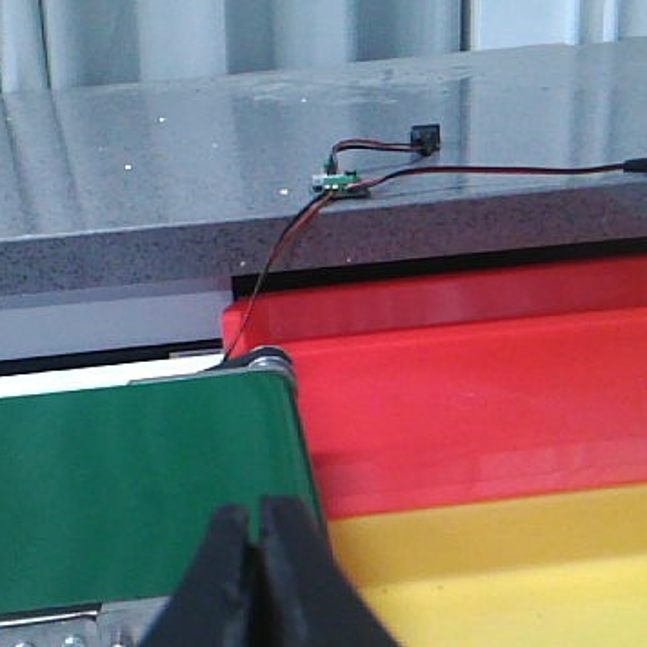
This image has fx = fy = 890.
the yellow tray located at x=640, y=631 sideways distance from gripper	Right by 14.6cm
jaw tips to the yellow tray forward along the tool axis	18.8cm
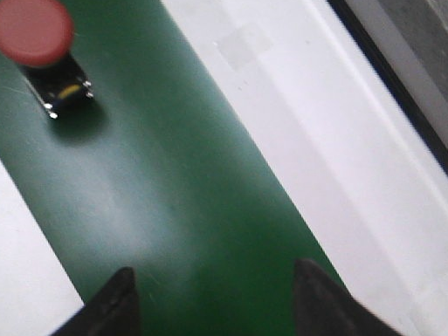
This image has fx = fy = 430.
the red button sideways distance from gripper	Left by 7.7cm
jaw tips to the red button forward along the tool axis	9.2cm
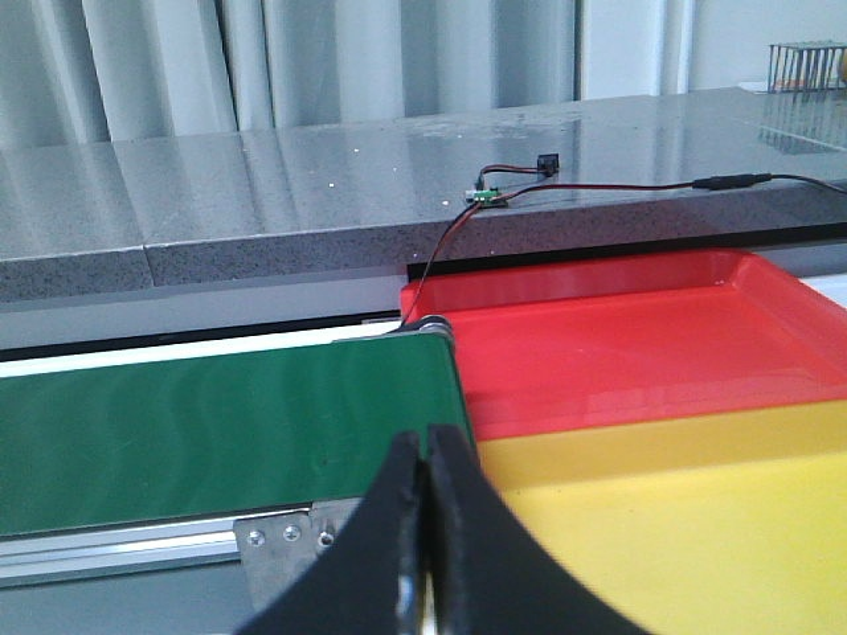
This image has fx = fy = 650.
the yellow tray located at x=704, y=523 sideways distance from gripper	Right by 14.6cm
jaw tips to the yellow tray forward along the tool axis	18.8cm
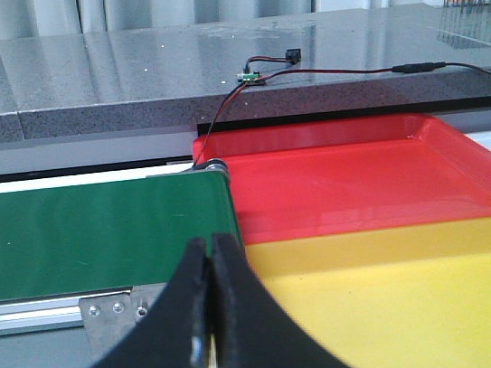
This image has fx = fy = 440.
the yellow tray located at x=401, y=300 sideways distance from gripper	Right by 14.7cm
jaw tips to the yellow tray forward along the tool axis	18.8cm
